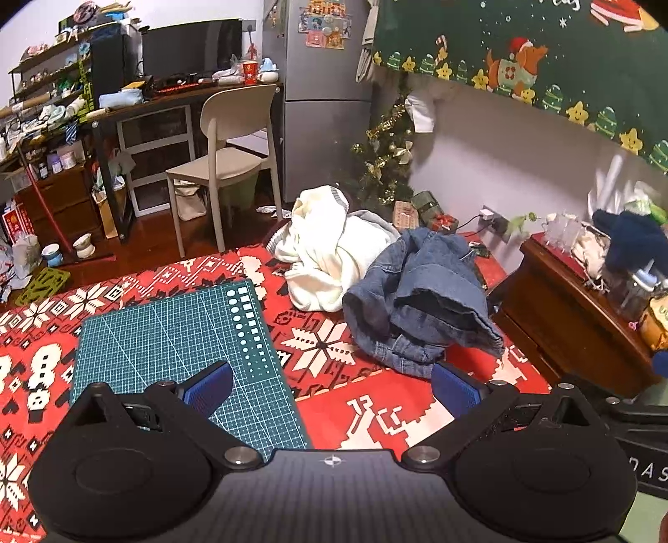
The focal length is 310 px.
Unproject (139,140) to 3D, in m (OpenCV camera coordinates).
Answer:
(-1.127, -0.881, 1.392)

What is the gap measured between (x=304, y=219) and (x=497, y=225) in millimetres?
970

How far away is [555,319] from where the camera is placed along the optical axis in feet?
2.082

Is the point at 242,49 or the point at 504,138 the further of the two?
the point at 242,49

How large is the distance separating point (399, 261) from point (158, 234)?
155.0 centimetres

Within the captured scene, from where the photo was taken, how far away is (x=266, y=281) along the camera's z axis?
480 mm

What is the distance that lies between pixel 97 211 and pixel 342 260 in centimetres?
168.3

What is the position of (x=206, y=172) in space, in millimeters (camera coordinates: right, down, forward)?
(-477, -450, 1034)

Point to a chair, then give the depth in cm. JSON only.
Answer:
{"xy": [226, 159], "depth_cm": 115.2}

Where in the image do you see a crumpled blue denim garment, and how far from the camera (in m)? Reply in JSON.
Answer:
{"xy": [422, 301], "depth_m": 0.341}

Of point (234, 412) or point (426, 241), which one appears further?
point (426, 241)

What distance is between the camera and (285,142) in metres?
1.473

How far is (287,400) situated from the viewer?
0.327 m

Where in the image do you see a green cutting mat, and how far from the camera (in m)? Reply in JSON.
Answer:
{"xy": [180, 343], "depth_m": 0.376}

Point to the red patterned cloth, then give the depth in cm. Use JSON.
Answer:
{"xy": [334, 401], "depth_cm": 33.1}

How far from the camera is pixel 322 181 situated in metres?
1.704

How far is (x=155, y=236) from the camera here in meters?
1.483

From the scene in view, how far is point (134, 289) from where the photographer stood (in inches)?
17.77

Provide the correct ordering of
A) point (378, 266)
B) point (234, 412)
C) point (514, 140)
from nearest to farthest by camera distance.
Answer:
point (234, 412) → point (378, 266) → point (514, 140)

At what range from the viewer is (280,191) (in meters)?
1.705

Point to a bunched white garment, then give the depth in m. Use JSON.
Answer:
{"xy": [334, 255], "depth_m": 0.393}

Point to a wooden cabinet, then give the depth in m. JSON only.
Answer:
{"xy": [576, 318], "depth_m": 0.567}

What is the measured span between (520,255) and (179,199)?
1680 millimetres
